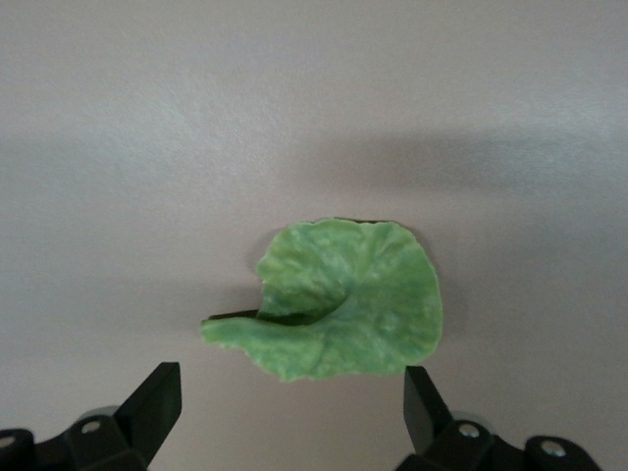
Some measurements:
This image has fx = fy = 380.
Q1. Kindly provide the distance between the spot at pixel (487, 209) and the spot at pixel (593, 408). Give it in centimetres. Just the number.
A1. 15.3

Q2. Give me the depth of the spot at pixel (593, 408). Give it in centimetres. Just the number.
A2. 24.5

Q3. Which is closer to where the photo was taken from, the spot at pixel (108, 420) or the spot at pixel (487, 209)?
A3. spot at pixel (108, 420)

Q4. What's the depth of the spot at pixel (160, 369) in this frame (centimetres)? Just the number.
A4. 14.0

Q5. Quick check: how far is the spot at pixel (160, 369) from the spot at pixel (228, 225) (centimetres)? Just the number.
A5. 10.5

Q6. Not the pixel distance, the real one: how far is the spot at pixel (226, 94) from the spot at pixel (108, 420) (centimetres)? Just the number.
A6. 16.9

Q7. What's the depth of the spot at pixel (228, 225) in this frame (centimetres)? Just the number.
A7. 22.8

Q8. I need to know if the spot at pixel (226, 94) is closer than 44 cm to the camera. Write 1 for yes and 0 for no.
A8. 1

